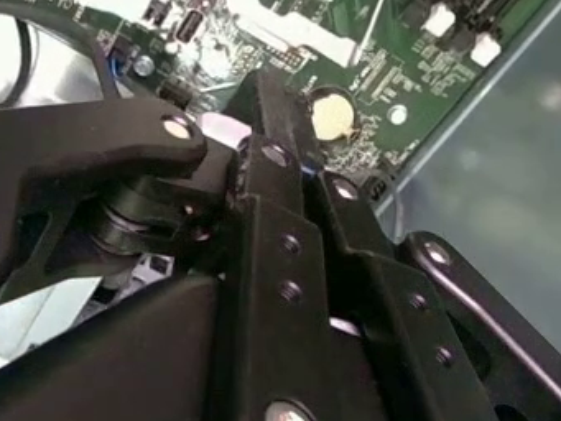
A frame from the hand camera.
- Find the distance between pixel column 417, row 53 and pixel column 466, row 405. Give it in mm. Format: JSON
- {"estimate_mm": 190}
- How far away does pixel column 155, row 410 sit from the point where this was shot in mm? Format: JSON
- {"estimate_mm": 67}
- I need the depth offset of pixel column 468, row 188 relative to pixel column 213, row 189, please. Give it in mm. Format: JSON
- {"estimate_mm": 122}
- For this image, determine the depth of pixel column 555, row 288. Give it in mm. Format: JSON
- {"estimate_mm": 181}
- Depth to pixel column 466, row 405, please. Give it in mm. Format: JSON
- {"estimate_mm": 83}
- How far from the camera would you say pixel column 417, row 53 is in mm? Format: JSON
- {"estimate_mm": 250}
